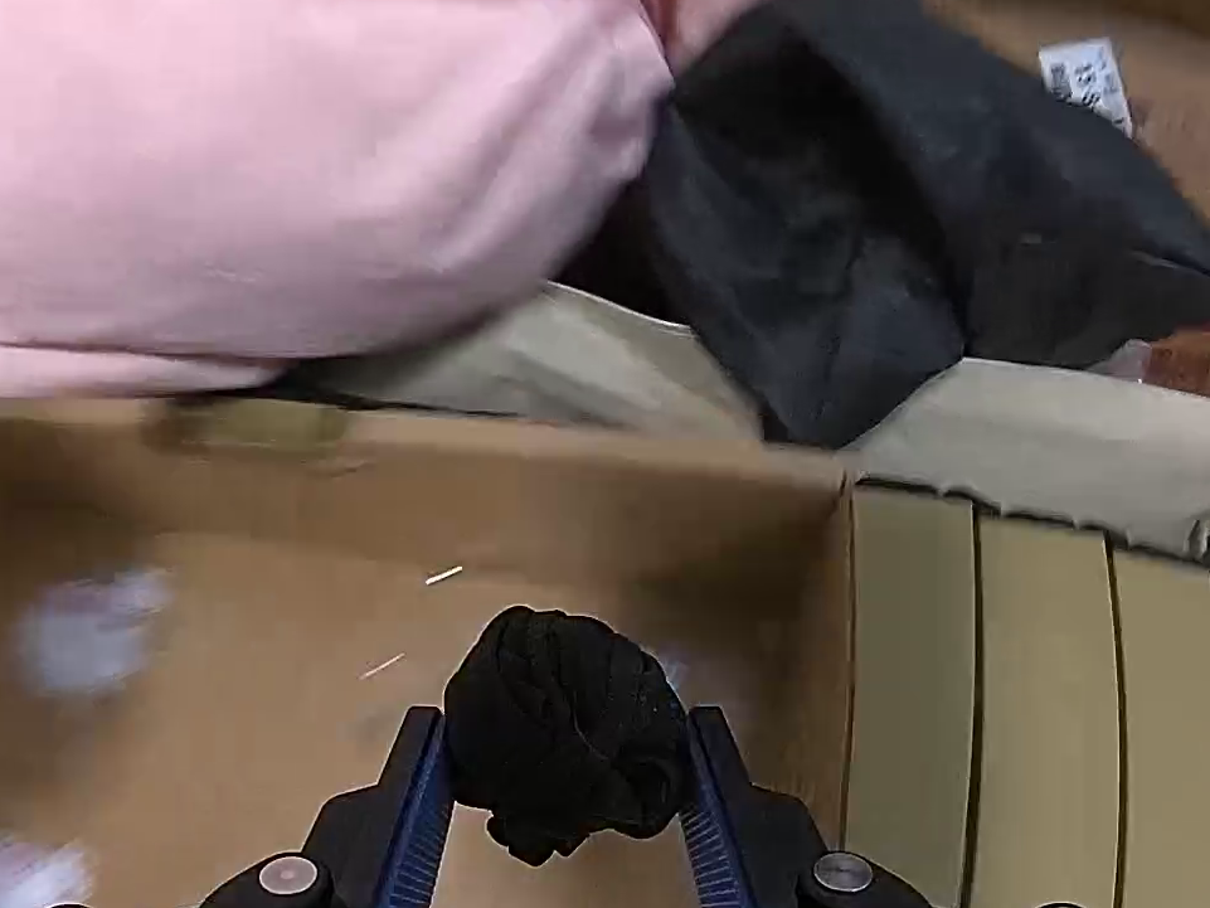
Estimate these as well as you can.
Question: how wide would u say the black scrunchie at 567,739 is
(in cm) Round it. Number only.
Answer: 4

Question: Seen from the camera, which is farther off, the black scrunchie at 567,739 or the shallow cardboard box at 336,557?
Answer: shallow cardboard box

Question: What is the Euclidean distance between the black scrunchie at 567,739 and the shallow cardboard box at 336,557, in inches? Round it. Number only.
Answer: 5

